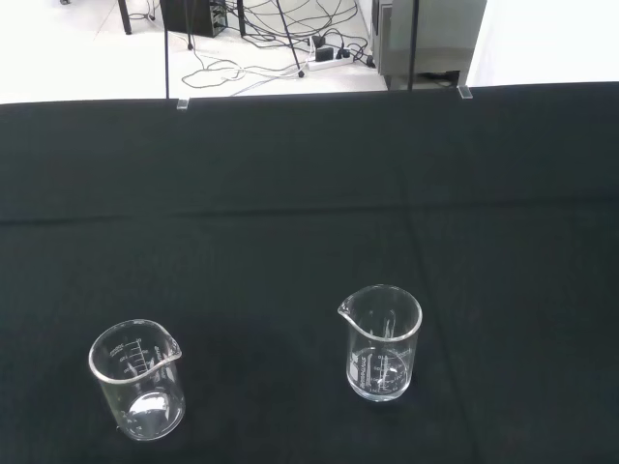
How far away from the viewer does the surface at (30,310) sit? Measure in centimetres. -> 67.2 cm
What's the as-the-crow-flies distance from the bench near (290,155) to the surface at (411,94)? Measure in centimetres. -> 28.5 cm
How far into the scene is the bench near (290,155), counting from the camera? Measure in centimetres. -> 91.0 cm
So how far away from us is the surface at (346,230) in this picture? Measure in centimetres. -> 77.2 cm
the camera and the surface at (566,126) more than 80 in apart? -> No
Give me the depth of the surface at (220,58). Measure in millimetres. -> 2740 mm
